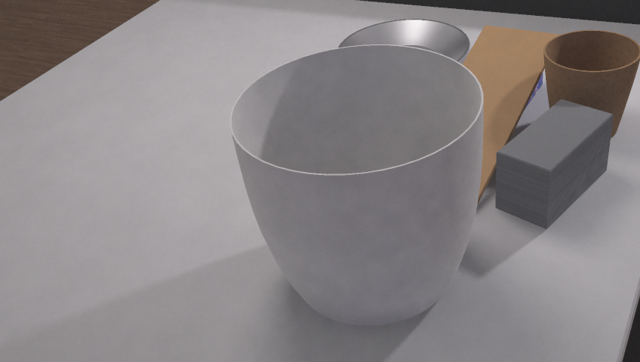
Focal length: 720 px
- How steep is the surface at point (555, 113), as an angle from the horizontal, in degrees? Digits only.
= 0
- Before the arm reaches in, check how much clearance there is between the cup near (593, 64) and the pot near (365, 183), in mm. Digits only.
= 157
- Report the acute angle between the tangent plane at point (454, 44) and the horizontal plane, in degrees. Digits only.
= 35
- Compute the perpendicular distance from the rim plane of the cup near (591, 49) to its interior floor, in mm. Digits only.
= 85
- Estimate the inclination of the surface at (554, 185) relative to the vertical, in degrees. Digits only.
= 0
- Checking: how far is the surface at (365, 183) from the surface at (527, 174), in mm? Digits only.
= 215
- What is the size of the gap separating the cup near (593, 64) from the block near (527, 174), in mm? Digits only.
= 15
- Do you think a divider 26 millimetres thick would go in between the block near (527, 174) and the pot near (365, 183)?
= Yes
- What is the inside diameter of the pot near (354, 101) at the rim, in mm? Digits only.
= 180
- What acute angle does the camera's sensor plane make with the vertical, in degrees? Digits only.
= 36
